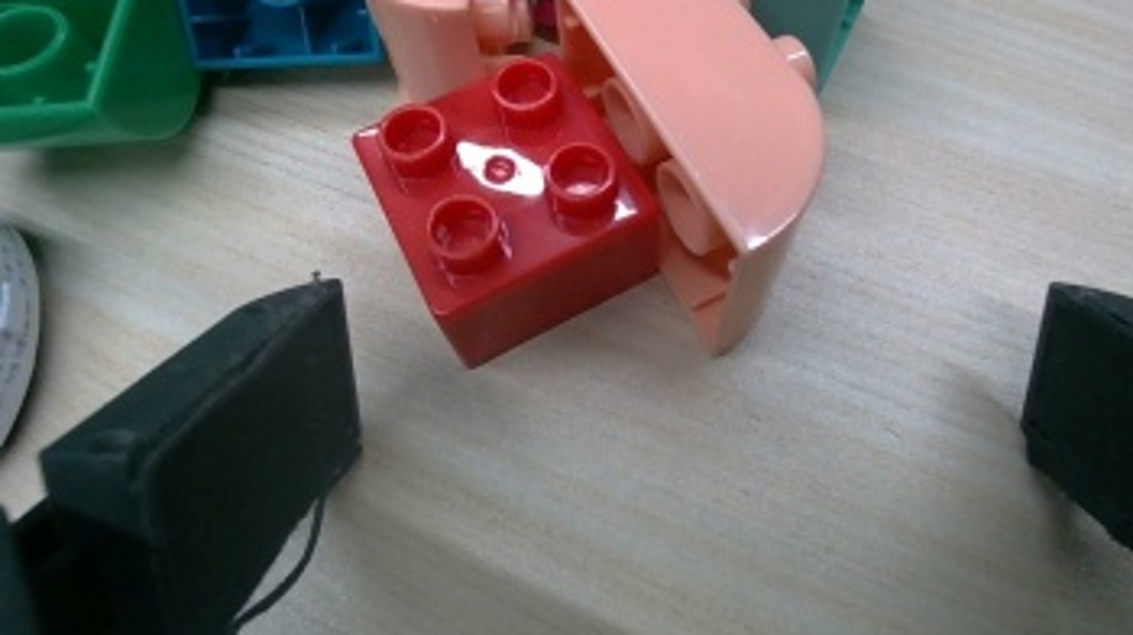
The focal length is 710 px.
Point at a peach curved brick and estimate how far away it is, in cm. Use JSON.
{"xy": [700, 85], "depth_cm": 8.4}
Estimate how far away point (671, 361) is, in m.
0.101
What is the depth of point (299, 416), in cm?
7.1
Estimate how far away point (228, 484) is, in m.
0.061
